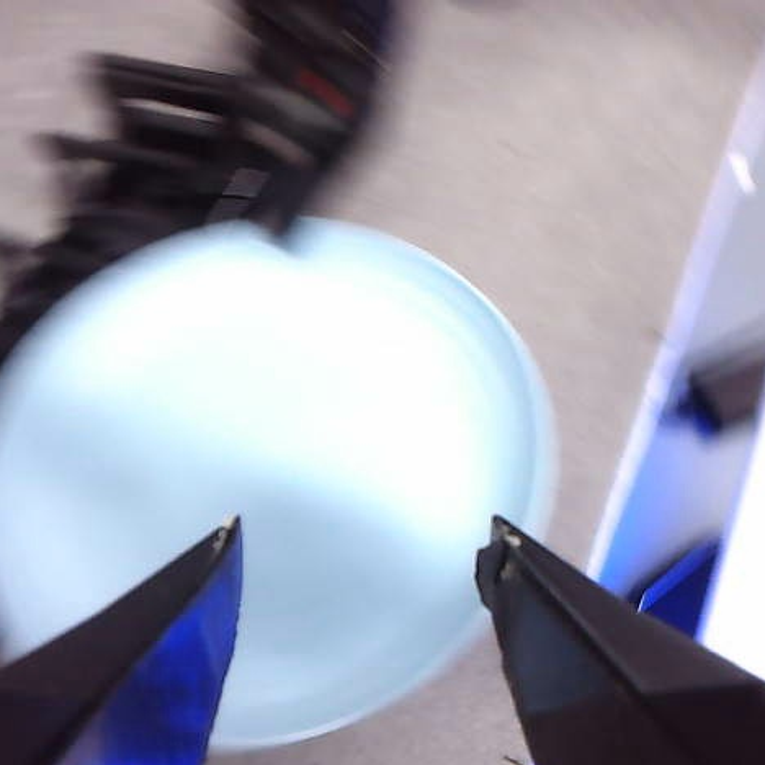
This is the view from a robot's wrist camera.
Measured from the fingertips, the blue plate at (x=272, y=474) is 181 millimetres away.
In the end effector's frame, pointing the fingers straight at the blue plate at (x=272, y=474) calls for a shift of 39 millimetres to the left and 65 millimetres down.
